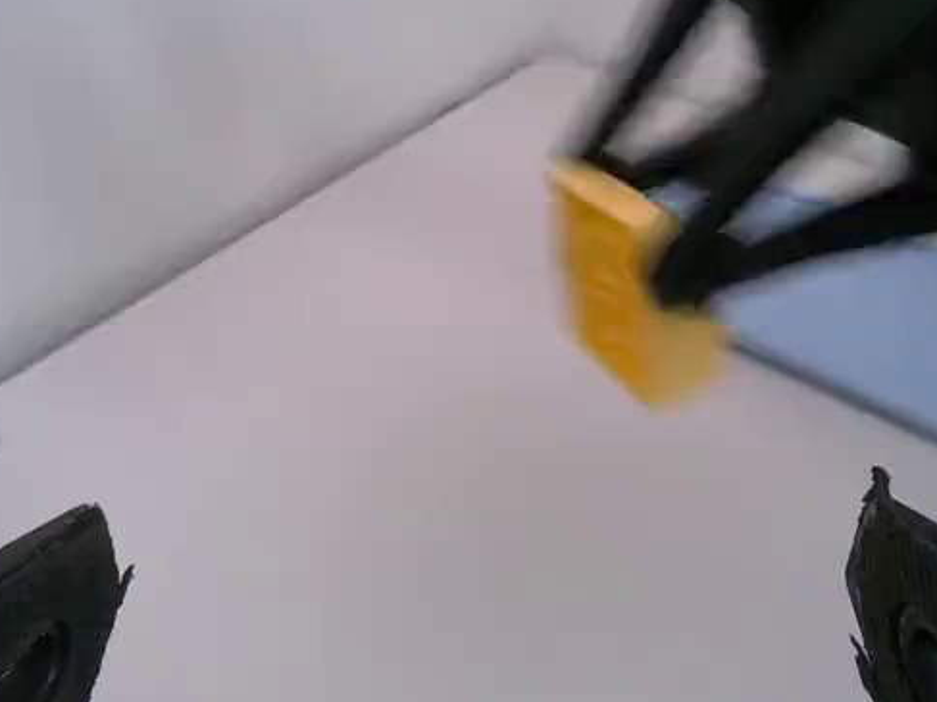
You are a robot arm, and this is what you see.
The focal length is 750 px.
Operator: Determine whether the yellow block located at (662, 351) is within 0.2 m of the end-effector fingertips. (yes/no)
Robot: yes
